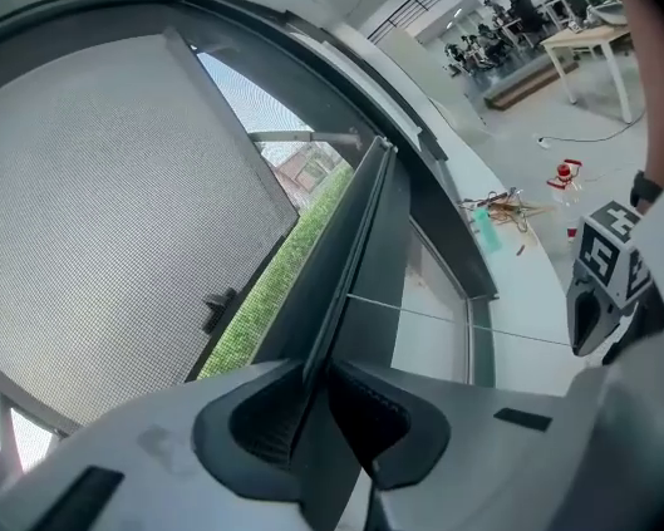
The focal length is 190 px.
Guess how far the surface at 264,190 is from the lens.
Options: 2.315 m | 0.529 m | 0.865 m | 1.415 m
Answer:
0.529 m
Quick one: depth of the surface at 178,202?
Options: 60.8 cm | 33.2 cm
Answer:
33.2 cm
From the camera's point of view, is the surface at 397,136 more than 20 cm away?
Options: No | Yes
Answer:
Yes
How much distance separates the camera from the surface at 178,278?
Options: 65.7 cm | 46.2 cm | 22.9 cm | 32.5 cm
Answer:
32.5 cm
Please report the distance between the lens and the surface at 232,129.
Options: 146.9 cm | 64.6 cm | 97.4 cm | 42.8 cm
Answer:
42.8 cm
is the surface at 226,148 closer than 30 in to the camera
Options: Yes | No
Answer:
Yes
